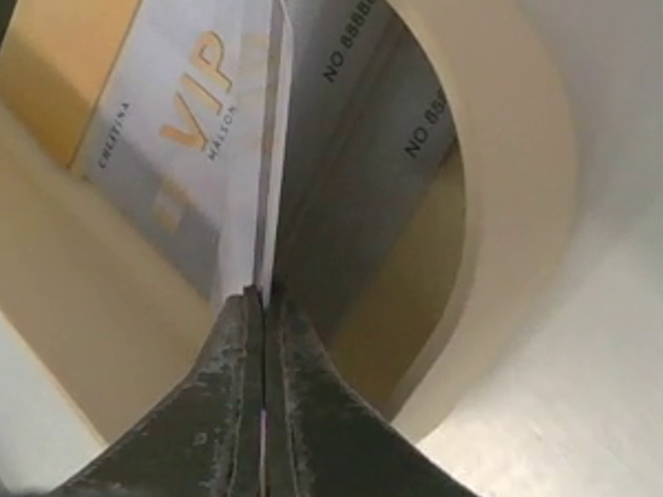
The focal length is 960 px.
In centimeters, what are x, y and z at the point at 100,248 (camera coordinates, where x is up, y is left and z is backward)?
(0.0, 5.3, -21.5)

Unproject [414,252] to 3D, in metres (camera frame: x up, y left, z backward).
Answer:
(-0.001, -0.014, -0.169)

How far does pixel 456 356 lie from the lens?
0.152 meters

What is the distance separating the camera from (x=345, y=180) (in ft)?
0.574

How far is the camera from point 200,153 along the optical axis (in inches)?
7.82

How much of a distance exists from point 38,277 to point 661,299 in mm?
127

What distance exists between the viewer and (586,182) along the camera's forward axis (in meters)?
0.157

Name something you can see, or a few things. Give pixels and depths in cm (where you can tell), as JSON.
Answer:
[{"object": "dish", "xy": [527, 151], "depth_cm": 14.2}, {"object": "whitish credit card", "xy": [268, 151]}]

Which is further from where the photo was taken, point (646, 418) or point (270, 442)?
point (646, 418)

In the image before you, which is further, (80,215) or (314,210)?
(80,215)

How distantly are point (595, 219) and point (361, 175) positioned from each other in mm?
41

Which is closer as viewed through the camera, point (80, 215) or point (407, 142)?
point (407, 142)

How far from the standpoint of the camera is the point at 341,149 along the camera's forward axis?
174 mm

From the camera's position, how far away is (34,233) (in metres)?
0.214

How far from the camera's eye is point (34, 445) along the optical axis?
0.262 m

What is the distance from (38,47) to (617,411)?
0.501 ft

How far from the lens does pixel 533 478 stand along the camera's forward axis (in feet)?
0.567
